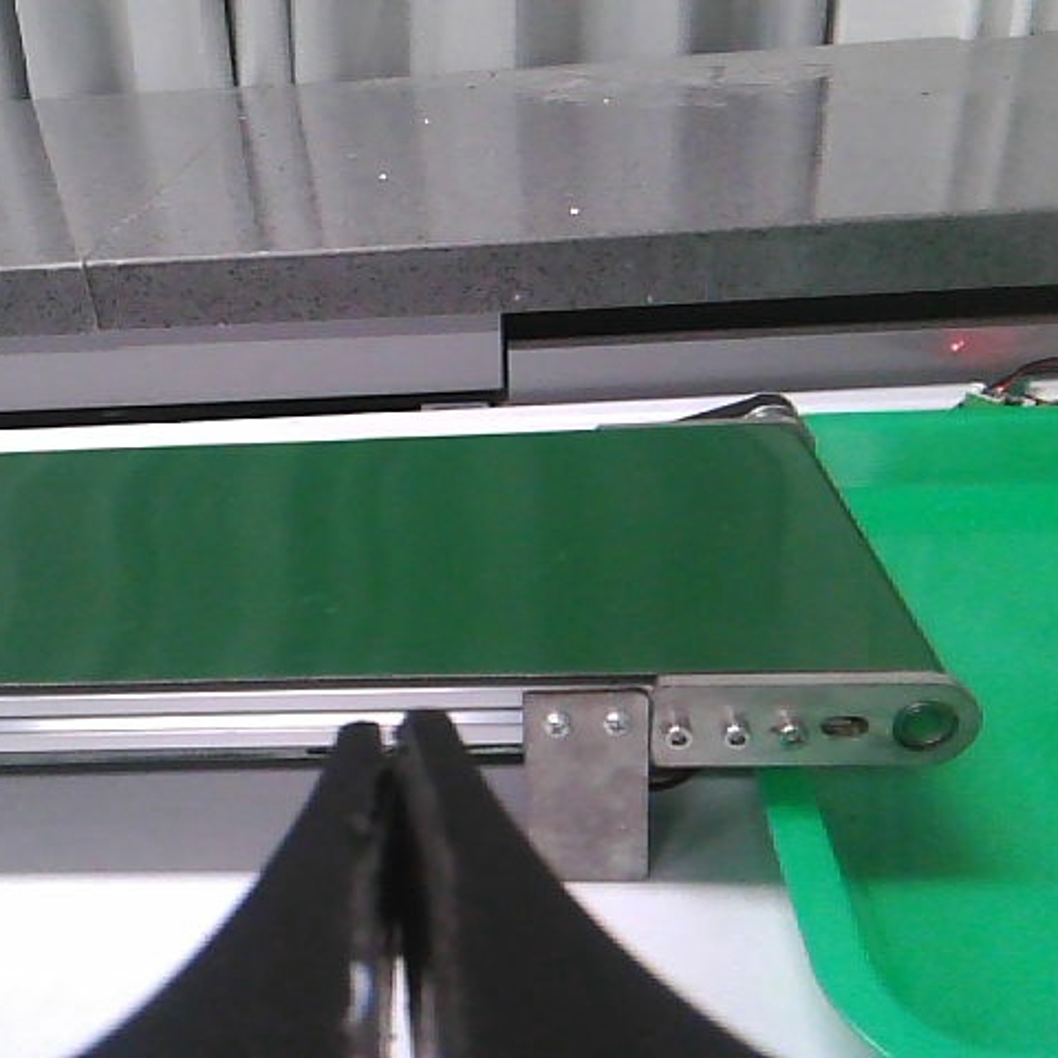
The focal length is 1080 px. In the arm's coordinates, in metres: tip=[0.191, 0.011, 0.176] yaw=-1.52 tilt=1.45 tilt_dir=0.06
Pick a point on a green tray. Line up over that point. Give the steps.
Green tray: at (944, 882)
Where the gripper would land: below the picture
Error right in the picture ≈ 0.142 m
Error up in the picture ≈ 0.135 m
Picture right, in the arm's axes = (cos(yaw), sin(yaw)) = (cos(-1.52), sin(-1.52)) = (0.051, -0.999)
Picture up, in the arm's axes = (-sin(yaw), cos(yaw)) = (0.999, 0.051)
Move = error right * picture right + error up * picture up = 0.142 * (0.051, -0.999) + 0.135 * (0.999, 0.051) = (0.142, -0.135) m
Goal = tip + move = (0.191, 0.011) + (0.142, -0.135) = (0.333, -0.124) m
Length of the move = sqrt(0.142^2 + (-0.135)^2) = 0.196 m
Lined up to begin with (within 0.02 m)? 0.196 >= 0.02, so no
